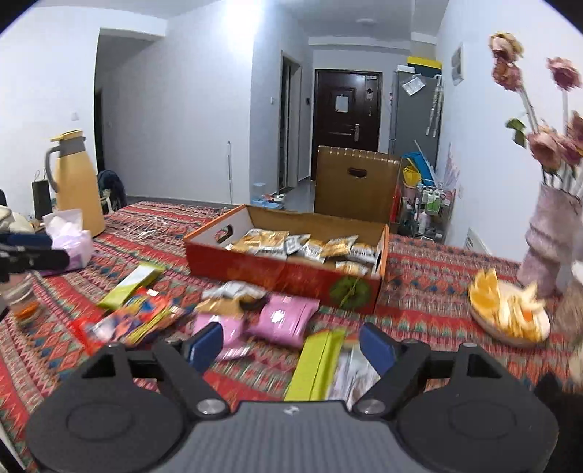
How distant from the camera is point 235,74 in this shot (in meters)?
2.507

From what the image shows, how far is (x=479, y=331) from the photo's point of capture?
32.1 cm

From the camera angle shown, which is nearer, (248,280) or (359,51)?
(248,280)

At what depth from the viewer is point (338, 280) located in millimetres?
359

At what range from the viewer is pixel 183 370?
67mm

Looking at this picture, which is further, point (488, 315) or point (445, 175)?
point (445, 175)

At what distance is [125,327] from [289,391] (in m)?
0.219

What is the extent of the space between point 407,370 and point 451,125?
2.492 meters

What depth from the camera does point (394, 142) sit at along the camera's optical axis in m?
2.674

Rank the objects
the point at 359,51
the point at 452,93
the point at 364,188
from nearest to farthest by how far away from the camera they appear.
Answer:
the point at 364,188 < the point at 452,93 < the point at 359,51

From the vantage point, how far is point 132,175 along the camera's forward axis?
3.502 m

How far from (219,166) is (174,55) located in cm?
165.9

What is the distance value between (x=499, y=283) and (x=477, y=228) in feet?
3.277

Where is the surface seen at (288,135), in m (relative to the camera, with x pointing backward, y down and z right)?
(-3.839, -1.501, -0.050)

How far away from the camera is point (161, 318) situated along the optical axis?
1.043 feet

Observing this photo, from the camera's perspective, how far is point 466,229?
1358 millimetres

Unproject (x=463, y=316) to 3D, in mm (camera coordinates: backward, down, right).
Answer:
(-358, 121, 275)
